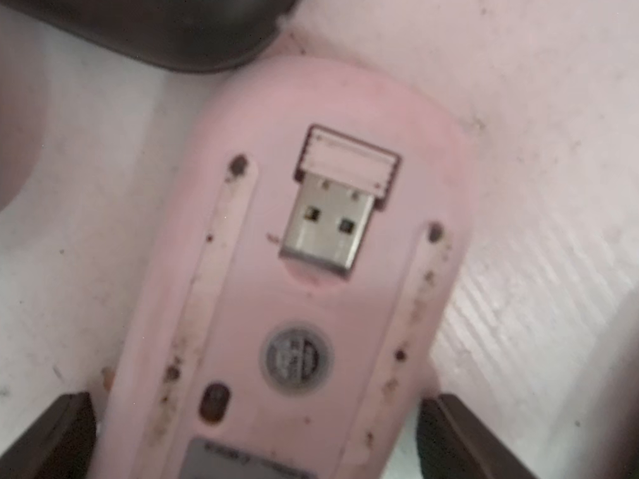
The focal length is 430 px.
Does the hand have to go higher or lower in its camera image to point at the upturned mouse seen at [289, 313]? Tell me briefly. Up, in its own frame.
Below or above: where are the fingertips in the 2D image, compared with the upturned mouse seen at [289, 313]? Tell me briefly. In the 2D image, the fingertips are below the upturned mouse seen at [289, 313].
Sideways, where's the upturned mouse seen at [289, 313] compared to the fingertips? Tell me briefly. 0.004 meters right, more or less.
